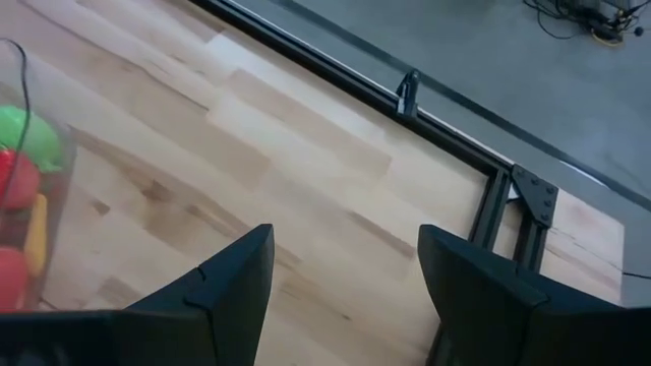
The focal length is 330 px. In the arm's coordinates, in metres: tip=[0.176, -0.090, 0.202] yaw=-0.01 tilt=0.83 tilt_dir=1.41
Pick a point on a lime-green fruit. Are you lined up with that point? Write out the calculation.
Lime-green fruit: pixel (42, 145)
Where the gripper would land if lowered vertically: (298, 306)
Error right in the picture ≈ -0.242 m
Error up in the picture ≈ 0.130 m
Picture right, in the arm's axes = (cos(yaw), sin(yaw)) = (cos(-0.01), sin(-0.01)) = (1.000, -0.010)
Picture up, in the arm's axes = (-sin(yaw), cos(yaw)) = (0.010, 1.000)
Move = error right · picture right + error up · picture up = -0.242 · (1.000, -0.010) + 0.130 · (0.010, 1.000) = (-0.241, 0.132) m
Goal = tip + move = (0.176, -0.090) + (-0.241, 0.132) = (-0.065, 0.042) m
Distance to move = √((-0.241)² + 0.132²) = 0.275 m
Lined up (within 0.02 m)? 0.275 ≥ 0.02, so no
